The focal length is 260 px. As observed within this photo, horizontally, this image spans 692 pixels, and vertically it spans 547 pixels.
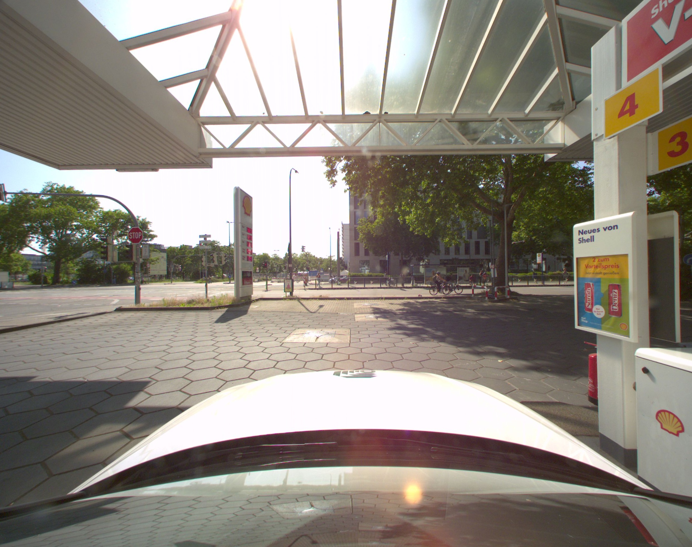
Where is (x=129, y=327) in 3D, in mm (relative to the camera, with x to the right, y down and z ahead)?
(-6626, 1647, 7739)

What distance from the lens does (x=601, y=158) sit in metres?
2.01

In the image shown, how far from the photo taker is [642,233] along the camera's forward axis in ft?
6.54

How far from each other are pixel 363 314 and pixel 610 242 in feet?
28.0

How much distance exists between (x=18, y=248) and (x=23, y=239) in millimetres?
2601

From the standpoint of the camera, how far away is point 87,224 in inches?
1852

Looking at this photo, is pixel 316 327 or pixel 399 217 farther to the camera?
pixel 399 217

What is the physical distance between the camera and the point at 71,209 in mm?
45391

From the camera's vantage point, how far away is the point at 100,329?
25.4ft

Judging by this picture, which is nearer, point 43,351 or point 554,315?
point 43,351

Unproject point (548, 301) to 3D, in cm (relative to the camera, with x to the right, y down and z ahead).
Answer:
(1077, 156, 1410)

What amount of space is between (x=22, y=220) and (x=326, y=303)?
2513 inches

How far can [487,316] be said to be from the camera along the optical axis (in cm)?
909

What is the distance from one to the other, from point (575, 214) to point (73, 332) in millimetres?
28070

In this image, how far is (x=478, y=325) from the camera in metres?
7.56

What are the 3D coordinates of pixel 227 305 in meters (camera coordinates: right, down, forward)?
(-5.50, 1.47, 11.56)

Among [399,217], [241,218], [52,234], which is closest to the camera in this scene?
[241,218]

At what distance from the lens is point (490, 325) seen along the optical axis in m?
7.57

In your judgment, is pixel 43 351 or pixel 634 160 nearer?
pixel 634 160

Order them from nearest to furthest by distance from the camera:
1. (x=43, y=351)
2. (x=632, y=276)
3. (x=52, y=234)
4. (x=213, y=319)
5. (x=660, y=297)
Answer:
(x=660, y=297) < (x=632, y=276) < (x=43, y=351) < (x=213, y=319) < (x=52, y=234)

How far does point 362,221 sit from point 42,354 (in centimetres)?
5126

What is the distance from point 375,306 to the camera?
1204 cm

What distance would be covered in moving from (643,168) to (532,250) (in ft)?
216
